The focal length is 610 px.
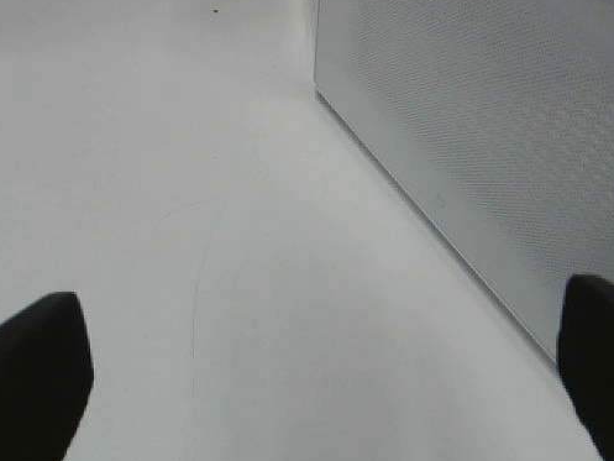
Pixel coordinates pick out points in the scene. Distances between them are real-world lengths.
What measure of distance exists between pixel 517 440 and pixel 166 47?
1.465 ft

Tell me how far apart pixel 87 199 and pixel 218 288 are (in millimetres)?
129

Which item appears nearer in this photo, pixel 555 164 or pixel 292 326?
pixel 555 164

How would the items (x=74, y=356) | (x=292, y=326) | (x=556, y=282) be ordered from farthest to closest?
(x=292, y=326)
(x=556, y=282)
(x=74, y=356)

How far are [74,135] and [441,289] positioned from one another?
315 mm

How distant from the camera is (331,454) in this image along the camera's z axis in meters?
0.35

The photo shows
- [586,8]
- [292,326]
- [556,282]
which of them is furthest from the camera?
[292,326]

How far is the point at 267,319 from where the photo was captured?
1.320 feet

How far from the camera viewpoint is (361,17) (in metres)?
0.42

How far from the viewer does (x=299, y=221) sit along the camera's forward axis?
453 millimetres

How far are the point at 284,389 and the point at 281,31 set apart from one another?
0.37 metres

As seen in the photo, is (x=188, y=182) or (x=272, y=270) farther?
(x=188, y=182)

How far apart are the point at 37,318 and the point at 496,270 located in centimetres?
34.1

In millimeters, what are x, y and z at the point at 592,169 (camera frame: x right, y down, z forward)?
(140, -30, 296)

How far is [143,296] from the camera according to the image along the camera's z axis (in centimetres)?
41.1

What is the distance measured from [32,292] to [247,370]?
6.01 inches

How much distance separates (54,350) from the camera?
11.0 centimetres

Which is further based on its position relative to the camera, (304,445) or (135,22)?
(135,22)

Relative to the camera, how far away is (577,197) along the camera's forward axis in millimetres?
312

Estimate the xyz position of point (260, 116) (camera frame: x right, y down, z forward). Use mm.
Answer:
(-40, -98, 522)

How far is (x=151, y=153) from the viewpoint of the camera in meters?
0.49

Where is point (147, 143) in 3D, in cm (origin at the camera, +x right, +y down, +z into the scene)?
(-12.9, -7.0, 49.7)

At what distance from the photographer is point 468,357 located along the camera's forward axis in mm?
390
